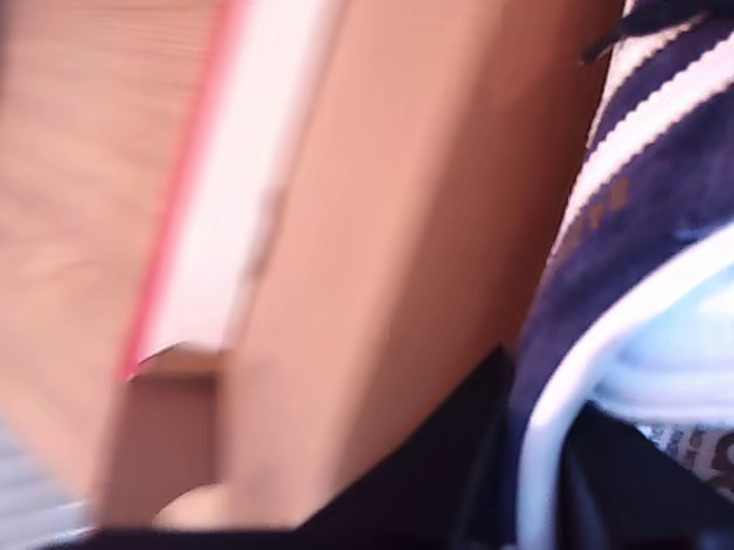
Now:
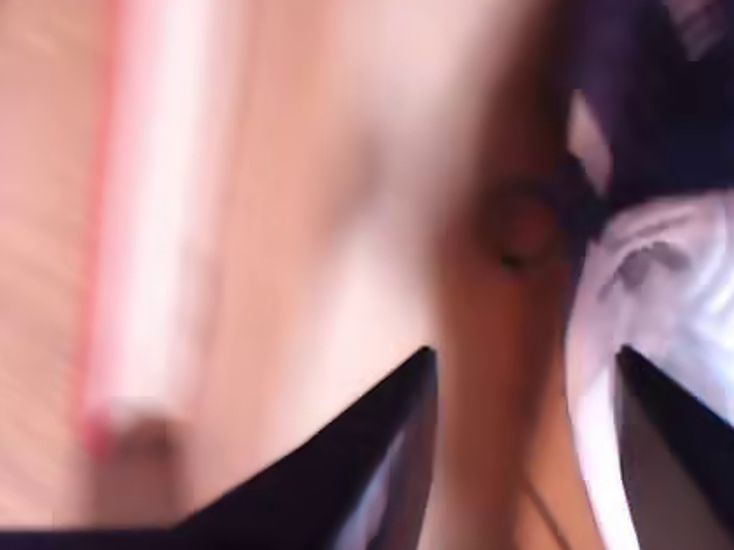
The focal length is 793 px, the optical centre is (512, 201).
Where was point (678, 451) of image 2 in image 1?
on the gripper
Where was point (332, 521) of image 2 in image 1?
on the gripper
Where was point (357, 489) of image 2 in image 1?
on the gripper
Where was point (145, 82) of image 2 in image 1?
[260, 29]
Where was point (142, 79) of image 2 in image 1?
[257, 25]
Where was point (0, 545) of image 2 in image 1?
on the gripper
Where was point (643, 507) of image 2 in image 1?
on the gripper
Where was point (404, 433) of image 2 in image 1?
on the gripper
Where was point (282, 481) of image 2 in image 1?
on the gripper
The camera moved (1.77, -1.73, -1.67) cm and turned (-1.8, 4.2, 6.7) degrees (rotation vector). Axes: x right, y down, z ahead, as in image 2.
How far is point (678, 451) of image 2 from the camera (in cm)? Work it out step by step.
Match in image 1: it moves with the camera, so can't triangulate
Estimated depth ≈ 9.5 cm
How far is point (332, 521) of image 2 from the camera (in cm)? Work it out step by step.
Match in image 1: it moves with the camera, so can't triangulate
Estimated depth ≈ 8.0 cm
